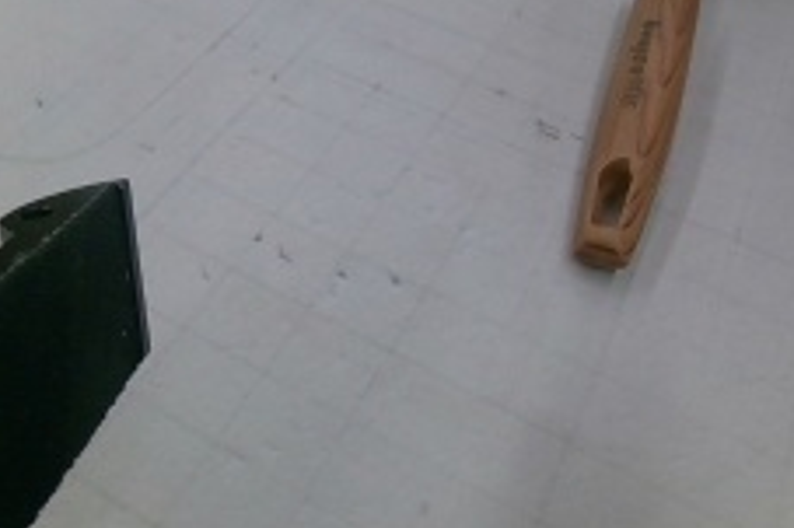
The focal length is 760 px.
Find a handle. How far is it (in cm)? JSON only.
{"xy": [648, 71], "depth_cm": 23.3}
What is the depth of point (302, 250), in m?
0.206
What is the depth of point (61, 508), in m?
0.159
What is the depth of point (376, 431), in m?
0.176
